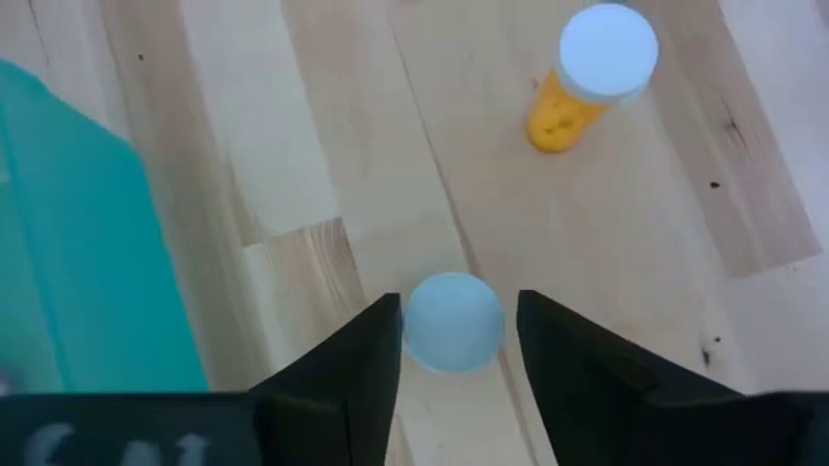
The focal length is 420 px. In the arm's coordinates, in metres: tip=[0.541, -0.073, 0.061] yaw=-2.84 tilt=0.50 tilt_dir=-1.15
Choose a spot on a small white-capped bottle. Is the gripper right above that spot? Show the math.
Small white-capped bottle: at (451, 322)
Where the gripper would land: (457, 310)
Gap right in the picture ≈ -0.002 m
Gap up in the picture ≈ -0.004 m
Picture right, in the arm's axes = (cos(yaw), sin(yaw)) = (cos(-2.84), sin(-2.84)) = (-0.955, -0.297)
Picture up, in the arm's axes = (-sin(yaw), cos(yaw)) = (0.297, -0.955)
Move = gap right × picture right + gap up × picture up = -0.002 × (-0.955, -0.297) + (-0.004) × (0.297, -0.955) = (0.001, 0.004) m
Goal = tip + move = (0.541, -0.073) + (0.001, 0.004) = (0.542, -0.069) m
Length of the move = √(0.001² + 0.004²) = 0.004 m
Lined up (within 0.02 m)? 0.004 < 0.02, so yes
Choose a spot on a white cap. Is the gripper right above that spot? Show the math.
White cap: at (599, 71)
Where the gripper would land: (457, 310)
Gap right in the picture ≈ 0.040 m
Gap up in the picture ≈ 0.063 m
Picture right, in the arm's axes = (cos(yaw), sin(yaw)) = (cos(-2.84), sin(-2.84)) = (-0.955, -0.297)
Picture up, in the arm's axes = (-sin(yaw), cos(yaw)) = (0.297, -0.955)
Move = gap right × picture right + gap up × picture up = 0.040 × (-0.955, -0.297) + 0.063 × (0.297, -0.955) = (-0.019, -0.072) m
Goal = tip + move = (0.541, -0.073) + (-0.019, -0.072) = (0.522, -0.145) m
Length of the move = √((-0.019)² + (-0.072)²) = 0.074 m
Lined up (within 0.02 m)? 0.074 ≥ 0.02, so no
